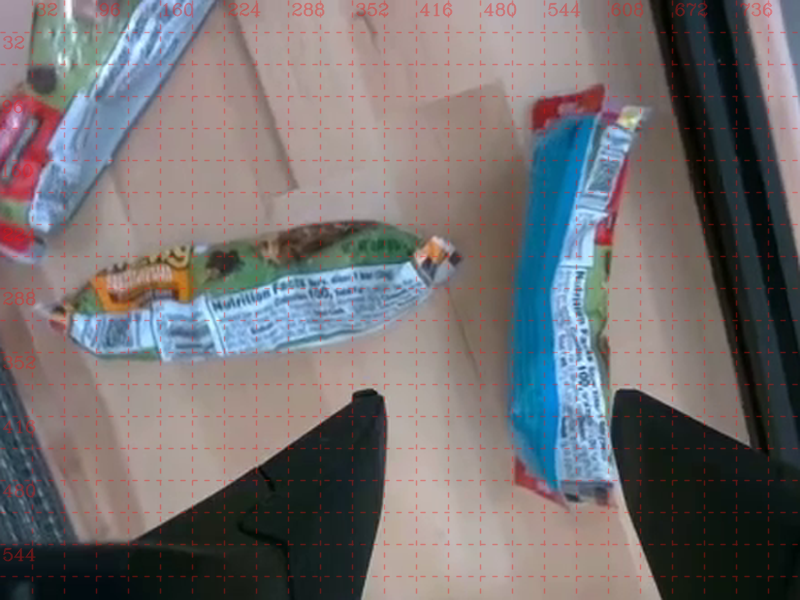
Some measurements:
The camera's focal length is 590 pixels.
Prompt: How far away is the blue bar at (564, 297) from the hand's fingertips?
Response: 7.7 cm

